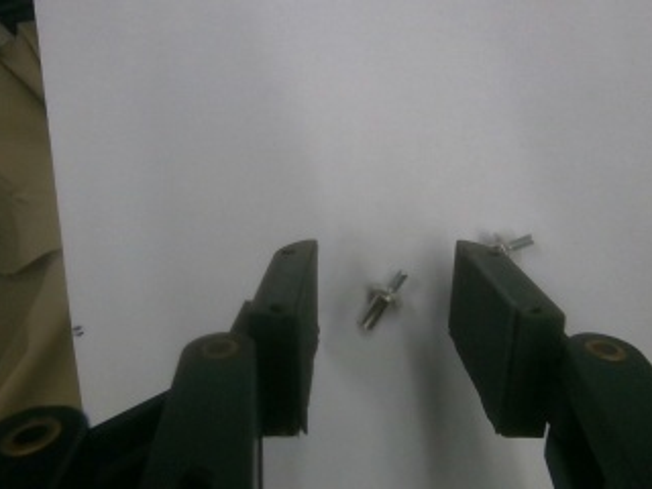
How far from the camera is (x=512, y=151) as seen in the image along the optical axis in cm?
11.8

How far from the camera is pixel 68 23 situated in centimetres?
13.8

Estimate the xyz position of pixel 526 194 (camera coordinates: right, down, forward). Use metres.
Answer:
(0.054, -0.013, 0.116)

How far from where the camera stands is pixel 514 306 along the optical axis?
0.223 feet

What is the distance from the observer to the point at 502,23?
0.122 metres

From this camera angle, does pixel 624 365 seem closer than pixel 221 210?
Yes

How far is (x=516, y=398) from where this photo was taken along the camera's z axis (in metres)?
0.069

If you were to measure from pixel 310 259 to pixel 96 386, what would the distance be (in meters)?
0.077

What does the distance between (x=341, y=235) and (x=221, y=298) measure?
3.7cm

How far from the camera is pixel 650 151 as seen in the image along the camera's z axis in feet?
0.371

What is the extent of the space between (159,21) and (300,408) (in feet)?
0.398

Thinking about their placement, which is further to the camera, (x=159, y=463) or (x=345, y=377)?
(x=345, y=377)

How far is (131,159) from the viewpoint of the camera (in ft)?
0.428

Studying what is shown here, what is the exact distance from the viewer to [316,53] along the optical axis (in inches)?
5.03

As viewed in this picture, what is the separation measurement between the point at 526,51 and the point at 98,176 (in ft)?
0.416

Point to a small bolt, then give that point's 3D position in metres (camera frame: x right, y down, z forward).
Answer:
(379, 304), at (0.014, 0.016, 0.115)

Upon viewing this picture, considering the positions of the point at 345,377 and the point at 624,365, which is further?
the point at 345,377

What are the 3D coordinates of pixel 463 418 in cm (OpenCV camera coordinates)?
(3.5, 4.5, 11.1)
